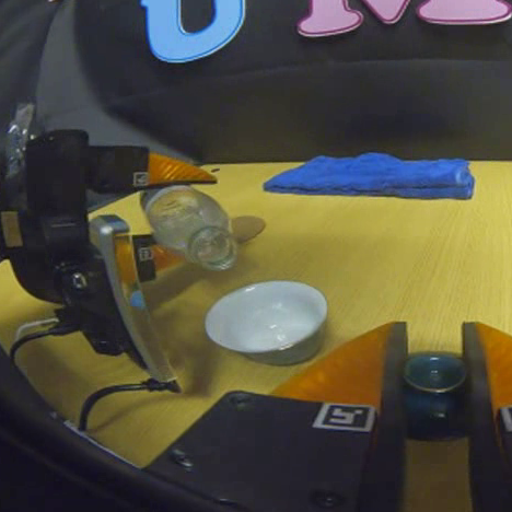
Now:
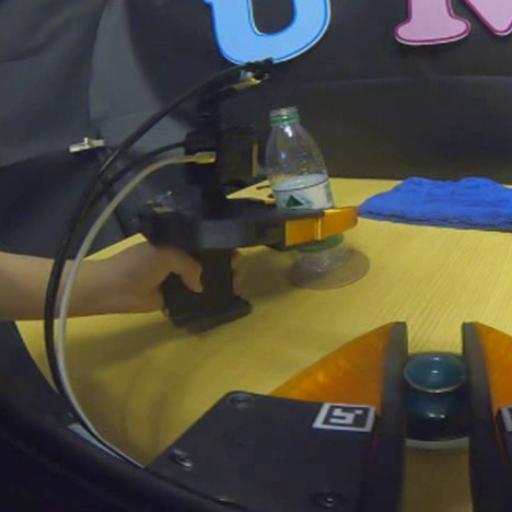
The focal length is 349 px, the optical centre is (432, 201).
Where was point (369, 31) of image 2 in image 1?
[277, 26]
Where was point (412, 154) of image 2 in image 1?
[317, 136]
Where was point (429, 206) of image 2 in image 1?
[326, 178]
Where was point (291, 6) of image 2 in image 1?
[213, 6]
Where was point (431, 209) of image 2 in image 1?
[327, 180]
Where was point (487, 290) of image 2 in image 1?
[361, 239]
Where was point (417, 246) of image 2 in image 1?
[311, 211]
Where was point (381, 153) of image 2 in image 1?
[289, 136]
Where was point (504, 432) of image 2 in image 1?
on the gripper
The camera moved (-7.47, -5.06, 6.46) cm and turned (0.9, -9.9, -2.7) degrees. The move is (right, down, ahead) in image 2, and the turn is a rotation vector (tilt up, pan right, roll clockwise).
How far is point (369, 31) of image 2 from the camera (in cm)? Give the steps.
Same point in image 1: (277, 26)
Lens distortion: too large to triangulate
Estimated depth ≈ 54.4 cm
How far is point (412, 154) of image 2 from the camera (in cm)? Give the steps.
Same point in image 1: (317, 136)
Lens distortion: too large to triangulate
Estimated depth ≈ 66.2 cm
